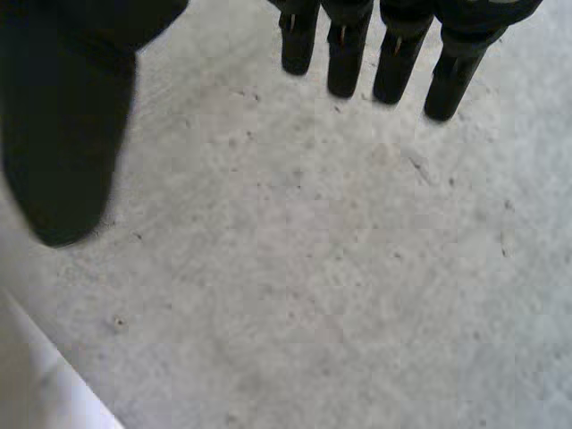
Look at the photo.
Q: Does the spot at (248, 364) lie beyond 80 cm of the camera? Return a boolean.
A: False
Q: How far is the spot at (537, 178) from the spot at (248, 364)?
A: Around 56.2 cm.
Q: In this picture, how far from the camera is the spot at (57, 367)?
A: Around 43.3 cm.
